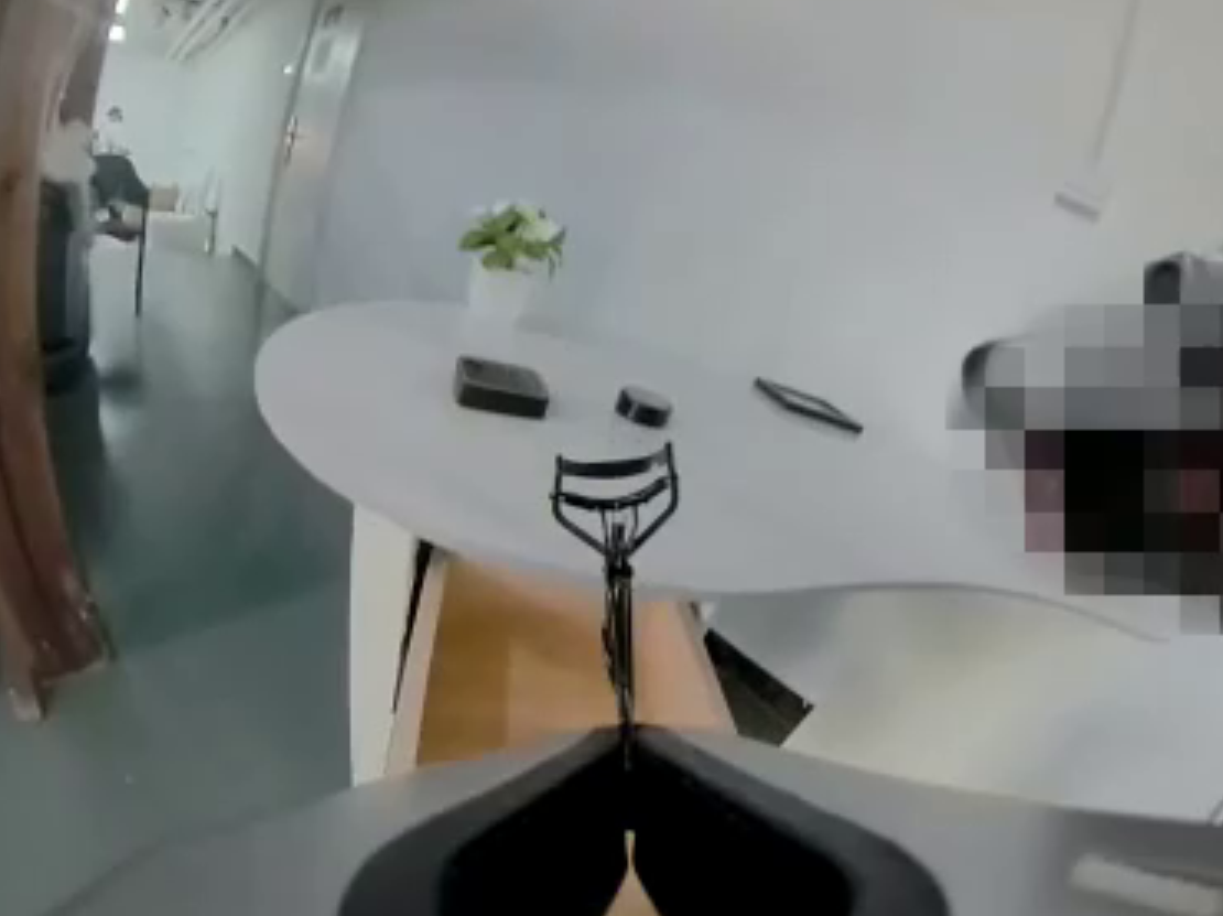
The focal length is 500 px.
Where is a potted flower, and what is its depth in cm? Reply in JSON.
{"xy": [513, 239], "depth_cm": 50.3}
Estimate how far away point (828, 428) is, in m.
0.703
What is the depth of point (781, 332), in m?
1.072
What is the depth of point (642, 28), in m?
1.089
